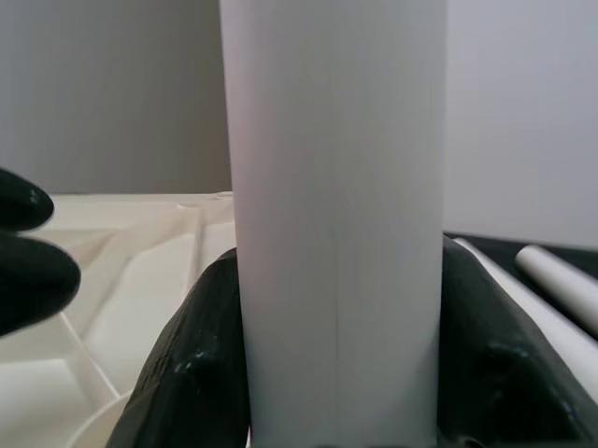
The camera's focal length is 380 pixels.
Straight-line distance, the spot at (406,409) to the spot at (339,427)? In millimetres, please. About 11 mm apart.
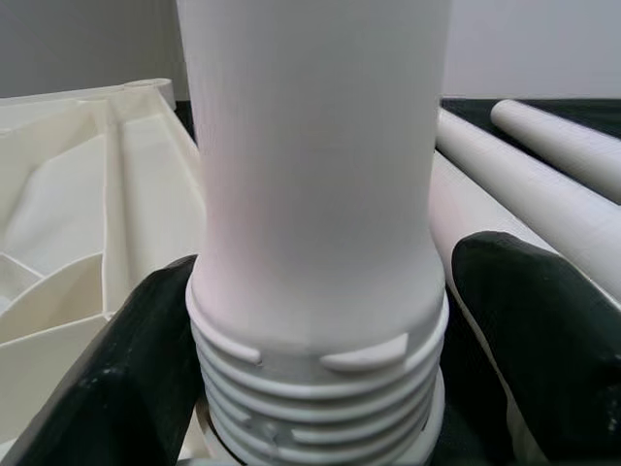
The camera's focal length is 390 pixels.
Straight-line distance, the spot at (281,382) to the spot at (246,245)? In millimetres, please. About 21 mm apart.
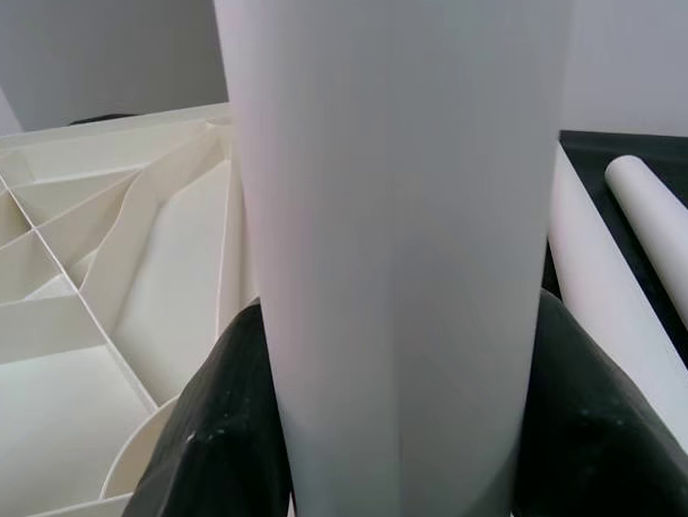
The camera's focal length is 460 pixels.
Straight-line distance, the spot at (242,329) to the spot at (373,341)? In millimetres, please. About 24 mm apart.
